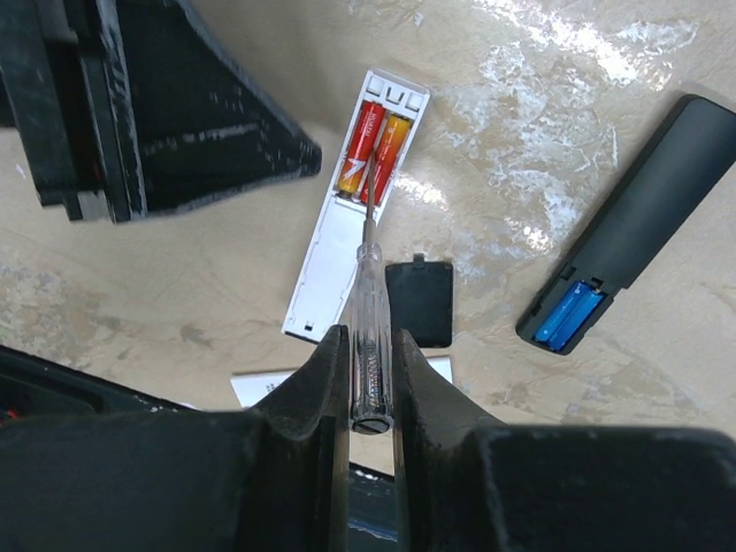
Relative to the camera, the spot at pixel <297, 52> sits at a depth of 8.2 inches.
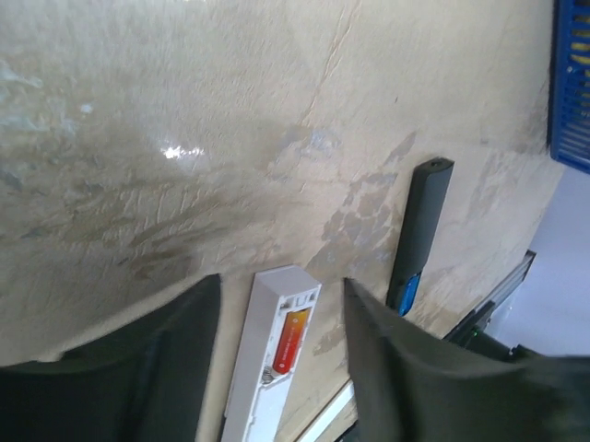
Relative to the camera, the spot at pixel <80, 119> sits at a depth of 4.0 inches.
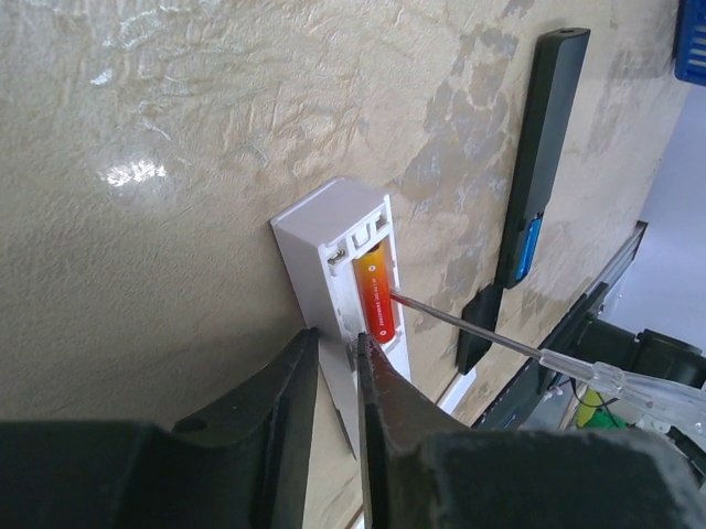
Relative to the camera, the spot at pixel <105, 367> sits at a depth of 4.0 inches.
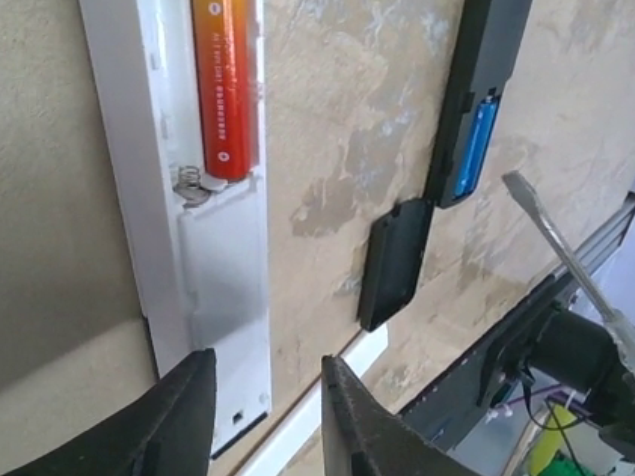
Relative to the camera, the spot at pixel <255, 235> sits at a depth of 5.7 inches.
